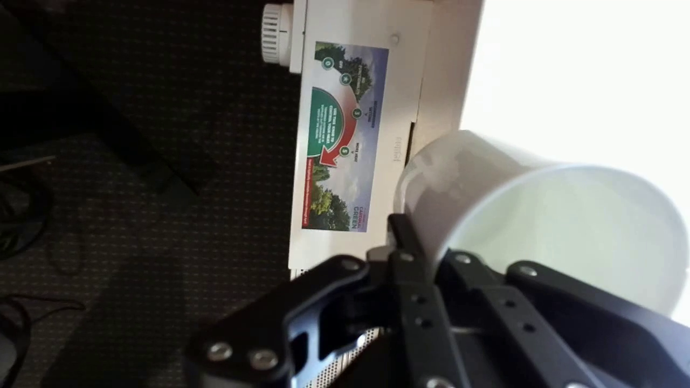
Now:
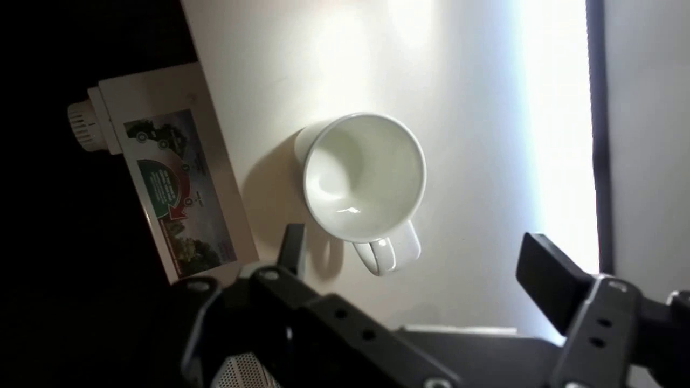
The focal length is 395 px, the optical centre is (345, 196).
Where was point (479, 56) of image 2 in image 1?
out of view
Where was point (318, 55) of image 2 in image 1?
[627, 25]
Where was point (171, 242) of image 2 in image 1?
[310, 187]
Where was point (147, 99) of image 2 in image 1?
[350, 24]
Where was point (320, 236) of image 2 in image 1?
hidden
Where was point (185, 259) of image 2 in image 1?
[316, 210]
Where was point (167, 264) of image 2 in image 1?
[296, 208]
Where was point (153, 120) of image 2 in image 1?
[347, 49]
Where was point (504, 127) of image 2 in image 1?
out of view
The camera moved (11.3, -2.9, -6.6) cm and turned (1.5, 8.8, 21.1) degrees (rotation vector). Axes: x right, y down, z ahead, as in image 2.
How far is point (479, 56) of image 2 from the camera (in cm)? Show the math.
Match in image 1: out of view, so can't triangulate
Depth by eye ≈ 39.1 cm
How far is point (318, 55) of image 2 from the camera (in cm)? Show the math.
Match in image 1: (627, 25)
Lens distortion: small
Corrected for the turn = (627, 25) rotated by (-1.5, -8.8, -21.1) degrees = (474, -22)
Shift in x = 474 − 318 = 156 px
Pixels from centre = 474 − 345 = 129 px
Depth = (focal length × move right − pixels from centre × move ahead) / shift = (395 × 11.3 − 129 × (-6.6)) / 156 = (4463.5 − (-851.4)) / 156 = 5314.9 / 156 = 34.1 cm
